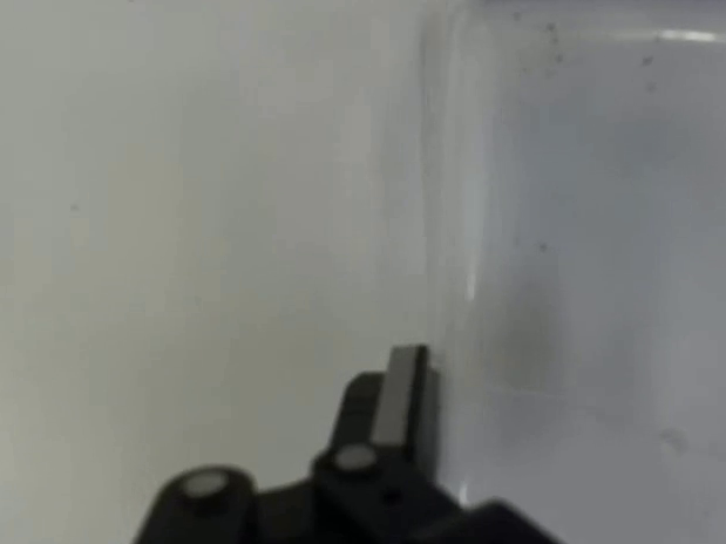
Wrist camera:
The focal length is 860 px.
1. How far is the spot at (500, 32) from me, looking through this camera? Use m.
0.180 m.
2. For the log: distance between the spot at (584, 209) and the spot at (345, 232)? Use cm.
5.6 cm.
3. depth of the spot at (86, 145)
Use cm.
20.7 cm.
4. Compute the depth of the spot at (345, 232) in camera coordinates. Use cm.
20.1 cm.
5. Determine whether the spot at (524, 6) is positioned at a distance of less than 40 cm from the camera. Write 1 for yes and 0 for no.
1
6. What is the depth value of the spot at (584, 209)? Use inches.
7.0 in.
